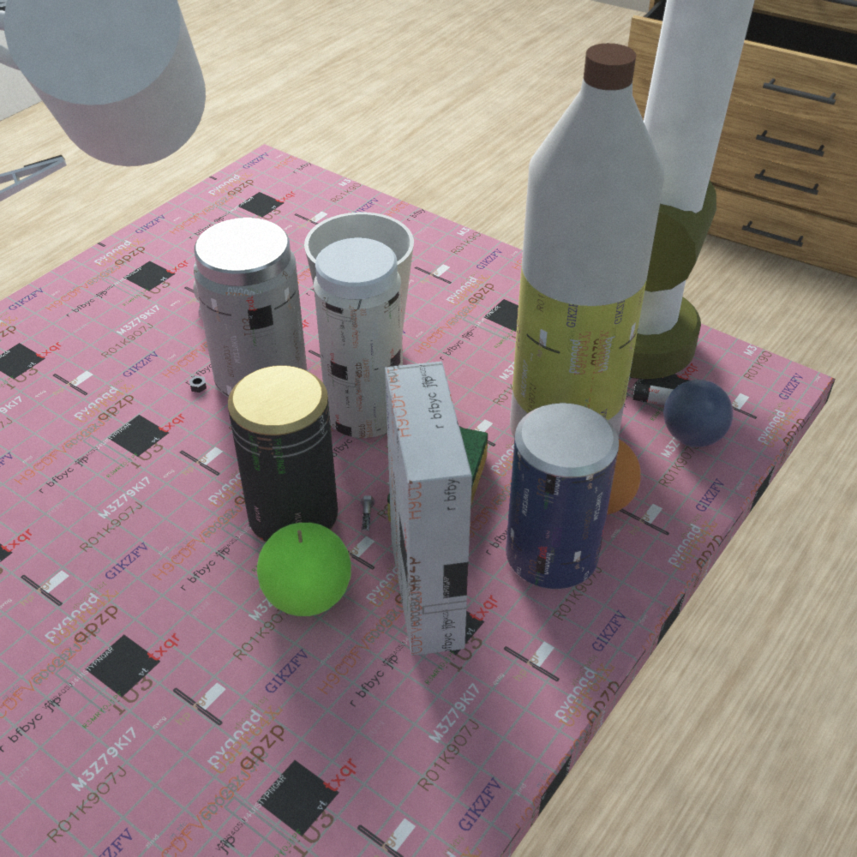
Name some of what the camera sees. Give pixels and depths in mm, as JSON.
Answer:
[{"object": "bolt", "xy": [367, 512], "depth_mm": 778}]

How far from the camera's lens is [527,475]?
26.38 inches

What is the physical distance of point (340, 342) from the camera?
77.1cm

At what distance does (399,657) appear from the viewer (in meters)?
0.698

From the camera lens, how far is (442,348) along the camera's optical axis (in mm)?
924

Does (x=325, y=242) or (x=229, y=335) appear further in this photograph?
(x=325, y=242)

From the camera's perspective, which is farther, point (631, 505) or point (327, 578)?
point (631, 505)

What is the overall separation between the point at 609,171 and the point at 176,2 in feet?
0.888

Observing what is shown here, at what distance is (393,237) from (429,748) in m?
0.416

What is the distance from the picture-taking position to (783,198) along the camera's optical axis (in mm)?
2380

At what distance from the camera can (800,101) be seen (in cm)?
209.2

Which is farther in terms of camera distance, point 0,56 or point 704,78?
point 704,78

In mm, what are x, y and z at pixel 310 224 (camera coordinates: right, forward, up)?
(-118, 1061, 204)

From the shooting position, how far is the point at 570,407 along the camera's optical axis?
0.692 metres

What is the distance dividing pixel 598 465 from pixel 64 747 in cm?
37.1

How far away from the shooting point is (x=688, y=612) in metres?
1.761

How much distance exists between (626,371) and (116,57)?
0.413 meters

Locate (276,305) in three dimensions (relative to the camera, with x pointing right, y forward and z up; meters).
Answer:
(-0.115, 0.806, 0.093)
